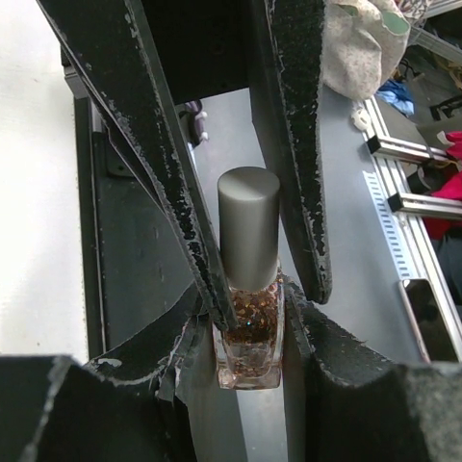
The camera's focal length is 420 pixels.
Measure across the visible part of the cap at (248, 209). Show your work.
Actual size ~ 3.4 cm
Edges: (248, 166), (248, 291)
Size in pixels = 291 - 166 = 125 px
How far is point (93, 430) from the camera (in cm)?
4.1
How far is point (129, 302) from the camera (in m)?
0.42
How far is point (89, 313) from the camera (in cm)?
40.0
